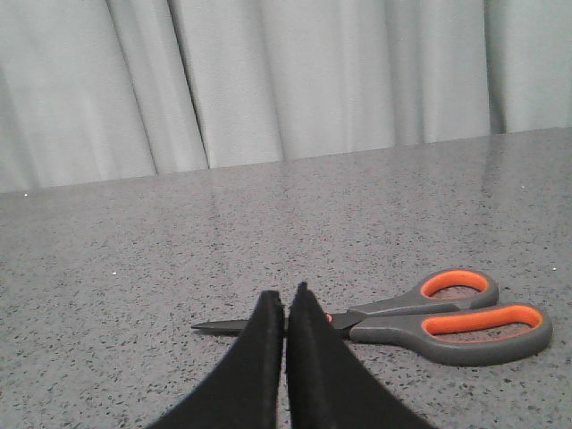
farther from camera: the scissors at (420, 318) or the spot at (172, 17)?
the spot at (172, 17)
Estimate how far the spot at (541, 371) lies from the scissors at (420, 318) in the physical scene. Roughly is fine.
6cm
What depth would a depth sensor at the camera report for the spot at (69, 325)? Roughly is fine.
29cm
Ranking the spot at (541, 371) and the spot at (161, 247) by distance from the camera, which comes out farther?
the spot at (161, 247)
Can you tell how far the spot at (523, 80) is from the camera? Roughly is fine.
59cm
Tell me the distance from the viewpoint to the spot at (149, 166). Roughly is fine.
60cm
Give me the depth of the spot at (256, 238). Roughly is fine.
39cm
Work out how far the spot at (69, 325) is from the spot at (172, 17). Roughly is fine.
40cm
